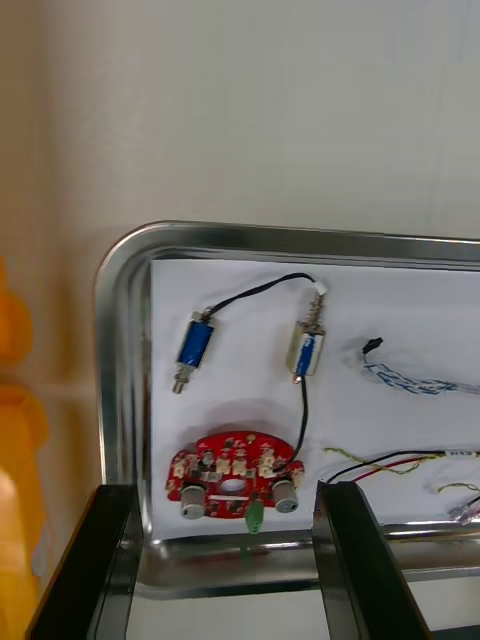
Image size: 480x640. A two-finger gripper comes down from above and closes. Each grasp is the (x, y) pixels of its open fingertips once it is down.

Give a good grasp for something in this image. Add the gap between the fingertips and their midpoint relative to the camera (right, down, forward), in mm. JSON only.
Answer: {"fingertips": [[274, 339], [334, 345]], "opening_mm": 39, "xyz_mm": [46, 20, 245]}

